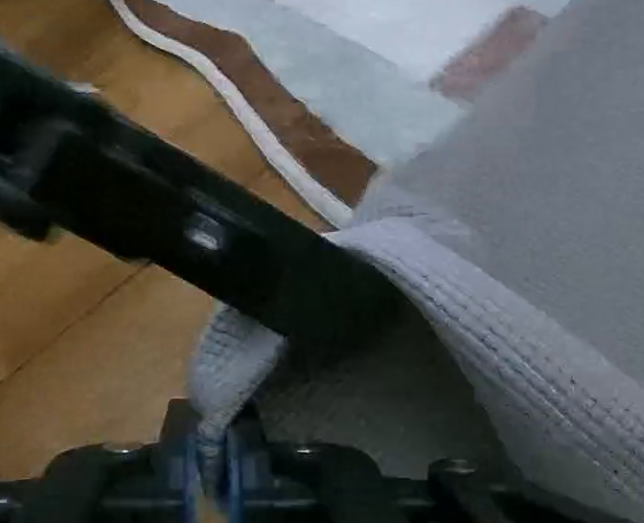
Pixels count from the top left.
the surface at (x=124, y=316) → the surface at (x=517, y=163) length = 0.165 m.
camera range to the surface at (x=234, y=3) = 0.363 m.
estimated depth of the surface at (x=124, y=316) = 0.279 m.
how much farther the surface at (x=432, y=86) is than the surface at (x=604, y=69) = 0.036 m.
the surface at (x=612, y=286) depth value = 0.184 m.
Distance (the surface at (x=612, y=286), the surface at (x=602, y=174)) = 0.039 m.
direct distance the surface at (x=604, y=69)–the surface at (x=234, y=3) = 0.215 m.
